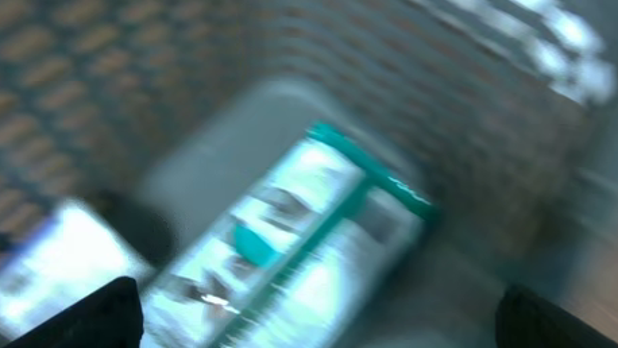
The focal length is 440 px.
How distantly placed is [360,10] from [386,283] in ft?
0.746

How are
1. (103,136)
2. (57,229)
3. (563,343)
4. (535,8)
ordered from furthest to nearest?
(103,136)
(57,229)
(535,8)
(563,343)

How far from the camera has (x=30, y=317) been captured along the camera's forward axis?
11.41 inches

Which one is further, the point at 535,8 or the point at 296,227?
the point at 296,227

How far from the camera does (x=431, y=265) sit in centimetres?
38.9

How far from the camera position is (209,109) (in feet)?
1.374

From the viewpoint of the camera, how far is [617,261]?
0.436 metres

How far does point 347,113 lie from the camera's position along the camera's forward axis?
0.441 metres

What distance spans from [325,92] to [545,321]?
1.256 ft

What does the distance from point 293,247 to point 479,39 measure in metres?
0.219

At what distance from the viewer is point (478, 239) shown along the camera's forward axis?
0.391 m

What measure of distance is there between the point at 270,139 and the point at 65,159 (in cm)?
17.7

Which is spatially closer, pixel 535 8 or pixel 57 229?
pixel 535 8

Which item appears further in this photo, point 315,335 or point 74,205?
point 315,335

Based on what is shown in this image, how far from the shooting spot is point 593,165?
16.0cm

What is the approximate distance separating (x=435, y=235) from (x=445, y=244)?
13 mm

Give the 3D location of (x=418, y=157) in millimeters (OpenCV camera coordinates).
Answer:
(104, -16, 412)

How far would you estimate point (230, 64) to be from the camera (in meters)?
0.399

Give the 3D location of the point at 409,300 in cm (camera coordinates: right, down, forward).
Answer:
(8.6, 10.7, 37.4)

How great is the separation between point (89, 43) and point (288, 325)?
247 mm

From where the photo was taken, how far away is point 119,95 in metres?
0.321

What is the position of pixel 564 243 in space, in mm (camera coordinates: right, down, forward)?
(92, 25, 156)

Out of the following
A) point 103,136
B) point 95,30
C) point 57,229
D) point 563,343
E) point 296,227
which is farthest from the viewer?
point 296,227
